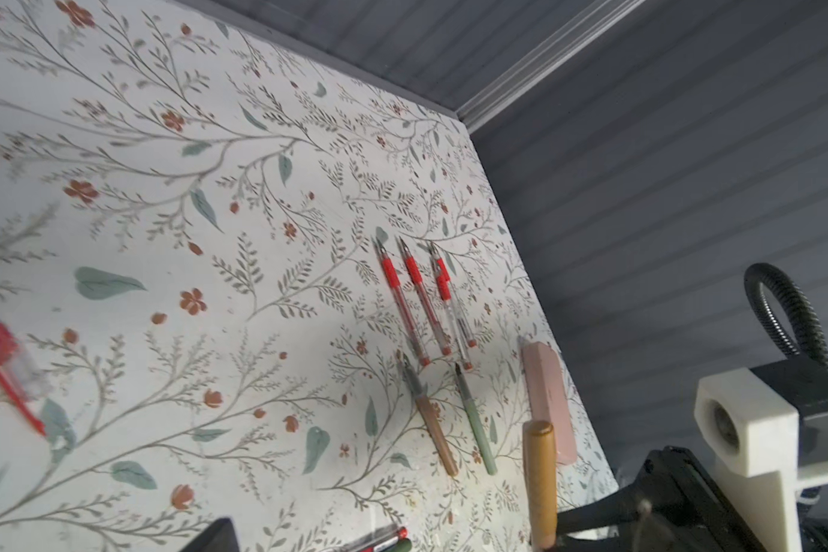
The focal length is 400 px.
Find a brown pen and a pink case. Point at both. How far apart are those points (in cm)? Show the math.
Brown pen: pixel (423, 403), depth ≈ 39.2 cm
Pink case: pixel (539, 358), depth ≈ 60.3 cm
Difference in the image plane ≈ 16.9 cm
Depth difference = 60.3 − 39.2 = 21.1 cm
Straight-line distance = √(difference in the image plane² + depth difference²) = √(16.9² + 21.1²) = 27.0 cm
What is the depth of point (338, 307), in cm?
35.8
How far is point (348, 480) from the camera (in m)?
0.306
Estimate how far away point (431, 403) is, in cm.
39.6
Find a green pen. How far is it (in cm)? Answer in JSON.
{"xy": [463, 388], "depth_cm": 45.9}
